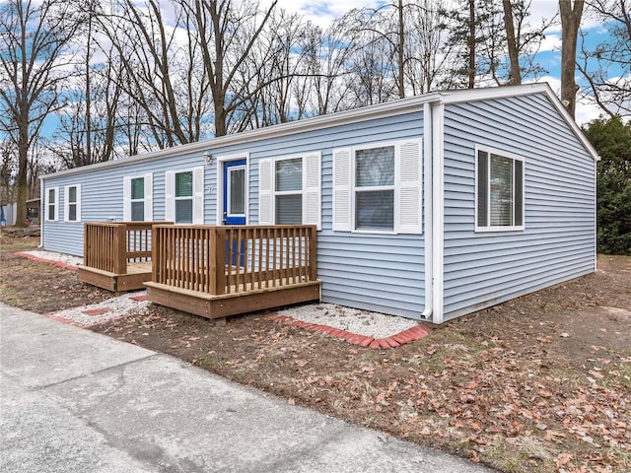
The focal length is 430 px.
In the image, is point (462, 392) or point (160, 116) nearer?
point (462, 392)

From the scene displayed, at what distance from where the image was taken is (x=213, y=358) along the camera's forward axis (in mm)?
4129

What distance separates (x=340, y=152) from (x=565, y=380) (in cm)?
382

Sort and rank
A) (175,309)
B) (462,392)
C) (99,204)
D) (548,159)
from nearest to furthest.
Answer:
(462,392)
(175,309)
(548,159)
(99,204)

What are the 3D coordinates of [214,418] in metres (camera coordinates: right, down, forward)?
(-0.70, 1.25, 2.94)

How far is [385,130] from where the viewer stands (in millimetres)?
5520

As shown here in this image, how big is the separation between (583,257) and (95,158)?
25.8m

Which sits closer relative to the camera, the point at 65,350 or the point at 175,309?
the point at 65,350

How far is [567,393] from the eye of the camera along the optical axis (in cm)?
337

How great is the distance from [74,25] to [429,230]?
17909 mm

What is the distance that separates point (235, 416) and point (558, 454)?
2041 millimetres

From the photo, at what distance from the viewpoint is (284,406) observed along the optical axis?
10.3 feet

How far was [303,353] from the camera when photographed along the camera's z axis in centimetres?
419

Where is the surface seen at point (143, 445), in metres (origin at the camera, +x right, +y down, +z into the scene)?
(-1.04, 1.26, 2.57)

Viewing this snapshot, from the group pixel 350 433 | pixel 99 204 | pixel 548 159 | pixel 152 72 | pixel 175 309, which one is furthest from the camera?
pixel 152 72

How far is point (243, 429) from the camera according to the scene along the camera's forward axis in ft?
9.14

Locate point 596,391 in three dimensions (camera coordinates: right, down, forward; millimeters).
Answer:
(2260, 1247, 3420)

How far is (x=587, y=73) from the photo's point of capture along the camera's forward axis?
667 inches

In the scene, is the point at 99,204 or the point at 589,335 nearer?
the point at 589,335

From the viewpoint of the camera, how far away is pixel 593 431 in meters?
2.78

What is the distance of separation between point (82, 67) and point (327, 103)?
1276 centimetres

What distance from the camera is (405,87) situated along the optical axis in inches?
647

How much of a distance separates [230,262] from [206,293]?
489 millimetres
